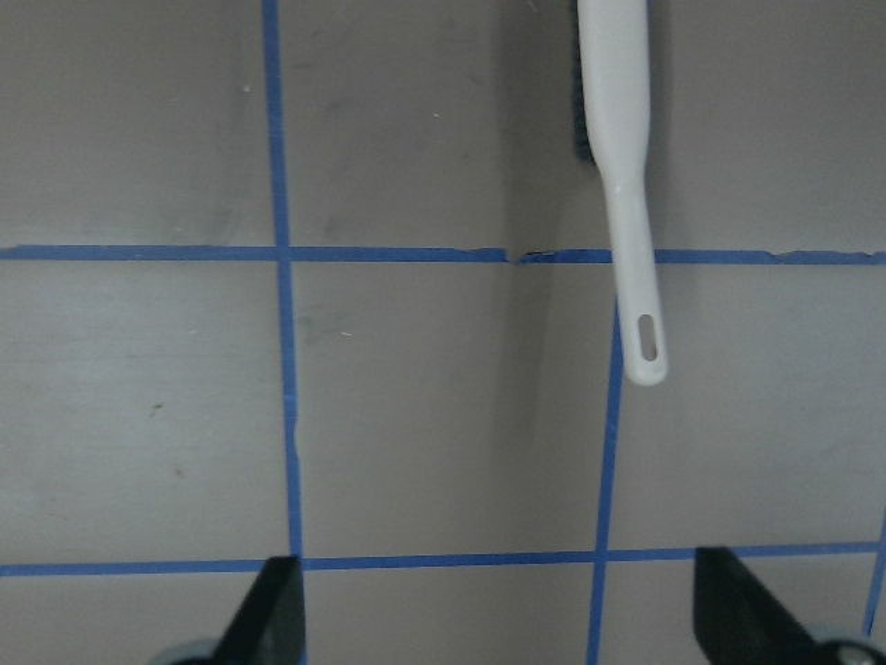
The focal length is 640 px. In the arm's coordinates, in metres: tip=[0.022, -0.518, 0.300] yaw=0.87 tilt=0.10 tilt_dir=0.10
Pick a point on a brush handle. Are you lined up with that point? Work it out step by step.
Brush handle: at (613, 31)
Going straight down, the gripper lands at: (433, 341)
Gap right in the picture ≈ 0.105 m
Gap up in the picture ≈ 0.189 m
Picture right, in the arm's axes = (cos(yaw), sin(yaw)) = (cos(0.87), sin(0.87)) = (0.645, 0.764)
Picture up, in the arm's axes = (-sin(yaw), cos(yaw)) = (-0.764, 0.645)
Move = gap right × picture right + gap up × picture up = 0.105 × (0.645, 0.764) + 0.189 × (-0.764, 0.645) = (-0.077, 0.202) m
Target = tip + move = (0.022, -0.518) + (-0.077, 0.202) = (-0.055, -0.316) m
Length of the move = √((-0.077)² + 0.202²) = 0.216 m
Lined up (within 0.02 m)? 0.216 ≥ 0.02, so no
